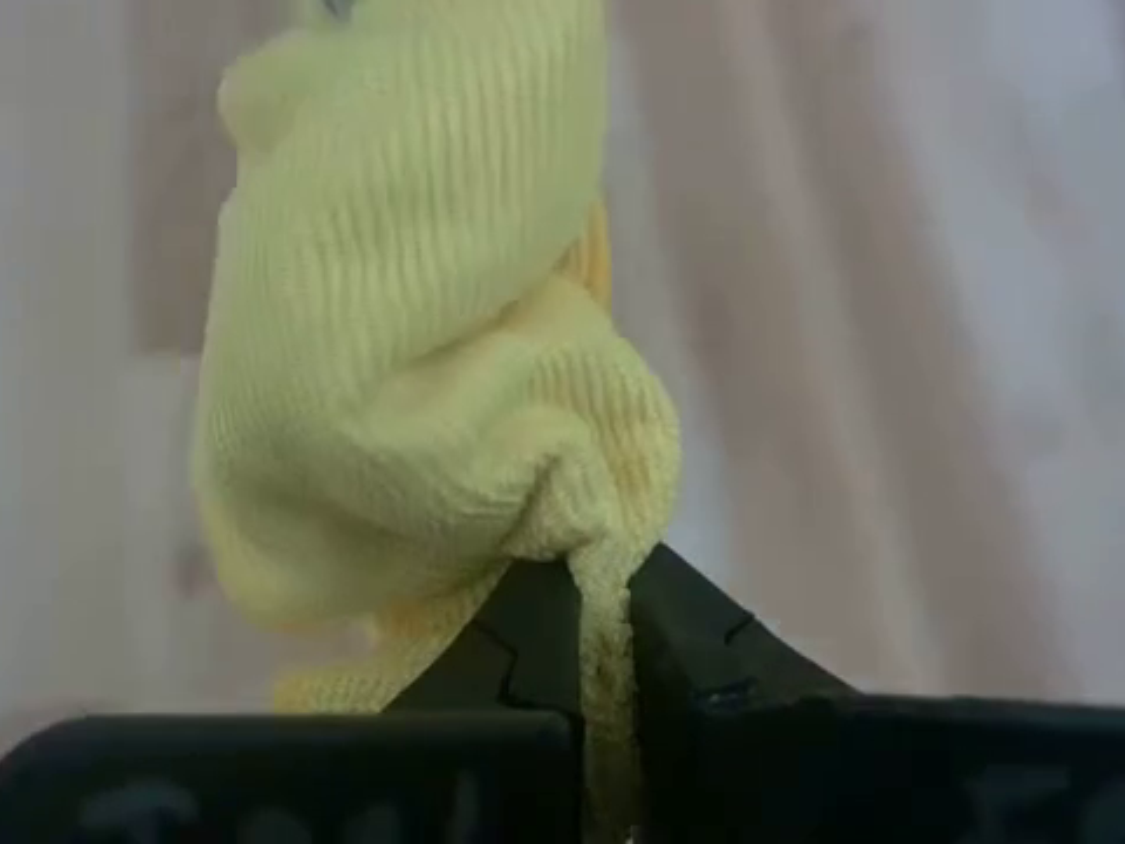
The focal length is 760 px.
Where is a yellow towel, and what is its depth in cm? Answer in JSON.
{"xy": [439, 420], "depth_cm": 9.5}
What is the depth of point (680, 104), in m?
0.229
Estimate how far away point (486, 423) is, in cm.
9.6
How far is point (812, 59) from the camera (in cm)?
24.3
